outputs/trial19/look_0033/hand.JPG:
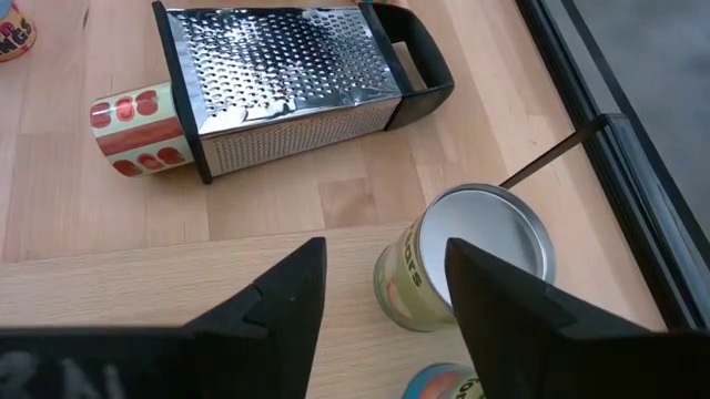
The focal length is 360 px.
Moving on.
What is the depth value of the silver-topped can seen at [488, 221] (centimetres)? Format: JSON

{"estimate_cm": 17}

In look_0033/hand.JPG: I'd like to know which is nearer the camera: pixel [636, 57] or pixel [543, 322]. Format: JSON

{"estimate": "pixel [543, 322]"}

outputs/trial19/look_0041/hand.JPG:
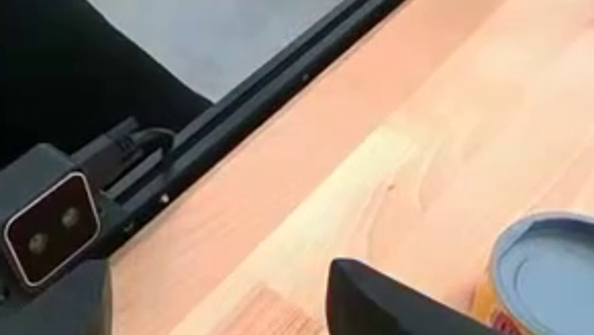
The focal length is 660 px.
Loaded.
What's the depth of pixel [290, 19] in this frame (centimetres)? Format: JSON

{"estimate_cm": 165}

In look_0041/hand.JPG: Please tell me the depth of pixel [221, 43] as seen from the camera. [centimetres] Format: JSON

{"estimate_cm": 158}

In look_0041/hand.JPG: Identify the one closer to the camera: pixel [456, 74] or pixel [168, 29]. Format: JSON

{"estimate": "pixel [456, 74]"}

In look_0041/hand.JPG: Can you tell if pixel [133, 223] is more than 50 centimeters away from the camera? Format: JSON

{"estimate": false}

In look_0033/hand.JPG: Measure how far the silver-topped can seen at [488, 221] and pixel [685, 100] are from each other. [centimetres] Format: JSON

{"estimate_cm": 218}

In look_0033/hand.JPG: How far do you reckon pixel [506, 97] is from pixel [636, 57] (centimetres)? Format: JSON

{"estimate_cm": 190}

